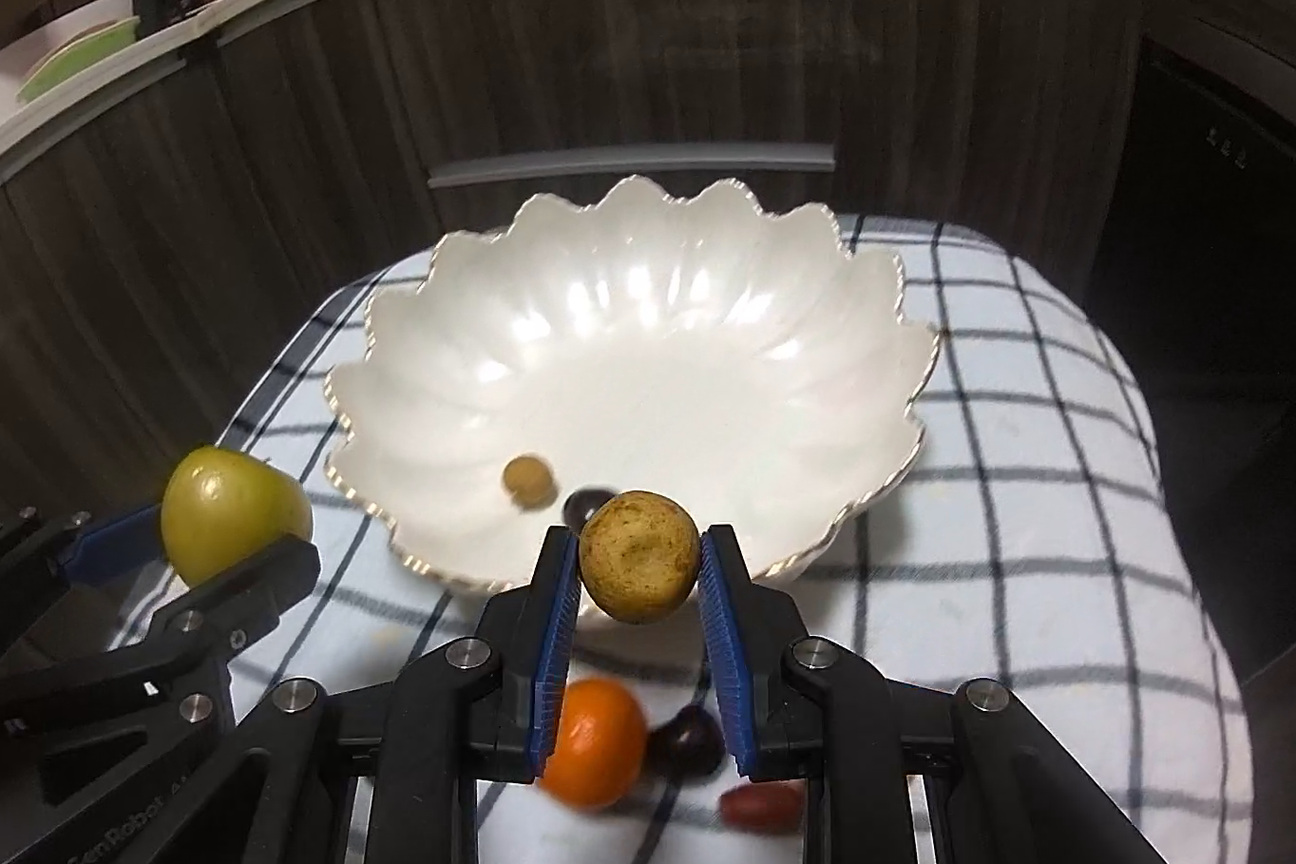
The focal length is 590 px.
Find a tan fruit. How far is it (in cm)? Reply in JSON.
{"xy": [638, 547], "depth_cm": 10.8}
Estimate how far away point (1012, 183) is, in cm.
62.1
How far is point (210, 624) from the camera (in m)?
0.088
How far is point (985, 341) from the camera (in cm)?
30.2
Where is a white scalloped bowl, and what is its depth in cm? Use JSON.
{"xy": [706, 350], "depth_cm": 32.9}
